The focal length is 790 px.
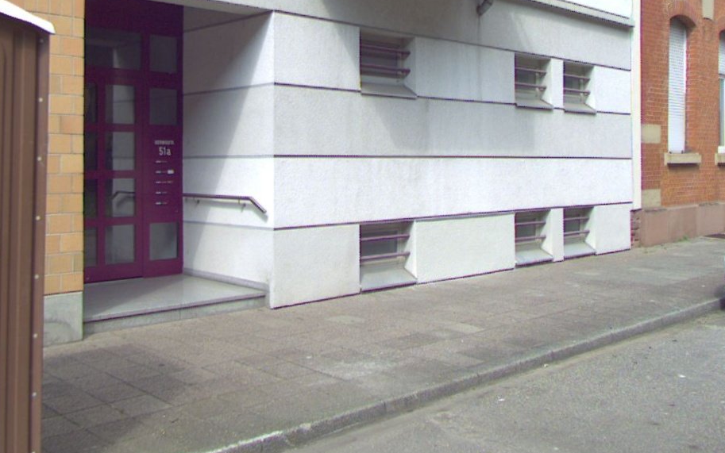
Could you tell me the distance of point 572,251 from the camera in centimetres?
1184

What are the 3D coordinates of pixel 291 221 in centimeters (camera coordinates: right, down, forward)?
(-71, -5, 778)

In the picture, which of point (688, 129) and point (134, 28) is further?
point (688, 129)

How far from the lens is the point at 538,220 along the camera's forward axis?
37.0 feet

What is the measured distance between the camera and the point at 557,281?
31.6 ft

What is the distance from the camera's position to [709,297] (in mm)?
8854

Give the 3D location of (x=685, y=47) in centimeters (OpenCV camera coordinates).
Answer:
(586, -316, 1479)

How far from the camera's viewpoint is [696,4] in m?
14.5

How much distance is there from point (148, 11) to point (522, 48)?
5.07m

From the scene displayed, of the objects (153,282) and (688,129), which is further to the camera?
(688,129)

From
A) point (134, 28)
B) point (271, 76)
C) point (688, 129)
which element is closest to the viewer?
point (271, 76)

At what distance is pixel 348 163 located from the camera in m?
8.31

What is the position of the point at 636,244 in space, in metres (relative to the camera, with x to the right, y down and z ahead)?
(4.35, 0.25, 13.21)

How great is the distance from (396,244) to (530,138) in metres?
2.85

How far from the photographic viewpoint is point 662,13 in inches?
534

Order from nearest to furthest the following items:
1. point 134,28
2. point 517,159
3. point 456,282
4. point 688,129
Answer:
point 134,28 → point 456,282 → point 517,159 → point 688,129

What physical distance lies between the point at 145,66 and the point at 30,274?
397 cm

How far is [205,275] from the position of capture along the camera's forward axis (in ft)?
27.7

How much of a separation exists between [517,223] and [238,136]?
170 inches

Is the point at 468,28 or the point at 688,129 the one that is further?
the point at 688,129

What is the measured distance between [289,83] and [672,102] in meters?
9.20

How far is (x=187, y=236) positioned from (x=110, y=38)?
9.46ft

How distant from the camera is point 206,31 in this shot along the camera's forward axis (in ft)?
27.0
